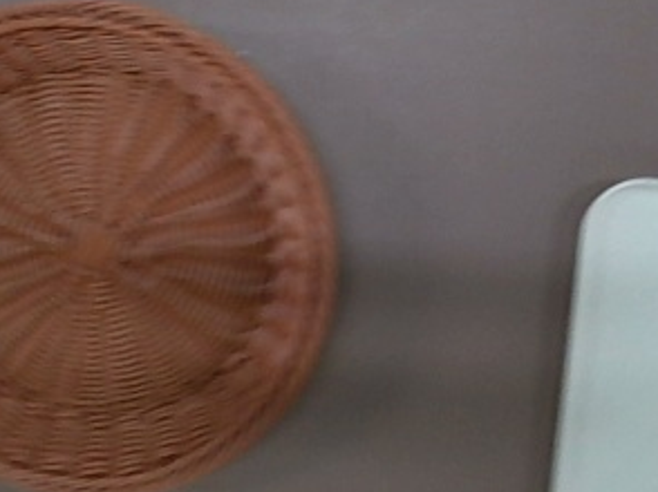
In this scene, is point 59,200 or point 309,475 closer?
point 59,200

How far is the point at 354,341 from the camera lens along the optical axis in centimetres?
55.5

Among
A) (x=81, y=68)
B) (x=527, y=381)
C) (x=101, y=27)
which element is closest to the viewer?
(x=101, y=27)

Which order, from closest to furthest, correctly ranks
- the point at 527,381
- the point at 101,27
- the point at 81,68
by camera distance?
the point at 101,27
the point at 81,68
the point at 527,381

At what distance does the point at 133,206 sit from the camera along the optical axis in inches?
20.79

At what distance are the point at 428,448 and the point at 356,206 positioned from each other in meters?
0.164

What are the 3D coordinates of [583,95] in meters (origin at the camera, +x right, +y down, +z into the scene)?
(0.153, -0.091, 0.528)

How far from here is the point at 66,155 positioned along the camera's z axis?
52.5 cm

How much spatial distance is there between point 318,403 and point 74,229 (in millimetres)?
190

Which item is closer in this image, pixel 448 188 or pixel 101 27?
pixel 101 27

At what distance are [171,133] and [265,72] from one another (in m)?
0.068

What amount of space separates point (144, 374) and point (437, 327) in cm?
18.8

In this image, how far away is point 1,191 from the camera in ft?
1.741

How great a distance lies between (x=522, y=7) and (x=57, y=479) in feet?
1.305

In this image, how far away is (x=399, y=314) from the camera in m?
0.552

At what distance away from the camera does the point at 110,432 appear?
54.1 centimetres

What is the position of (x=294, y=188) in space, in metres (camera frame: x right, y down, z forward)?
(-0.020, -0.032, 0.480)

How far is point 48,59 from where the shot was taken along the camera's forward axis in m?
0.501

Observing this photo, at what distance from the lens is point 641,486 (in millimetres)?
566

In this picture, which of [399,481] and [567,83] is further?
[399,481]

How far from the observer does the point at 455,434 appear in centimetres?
56.5

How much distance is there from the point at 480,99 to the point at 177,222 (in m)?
0.198

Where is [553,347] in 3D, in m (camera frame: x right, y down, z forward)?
(0.141, 0.064, 0.554)
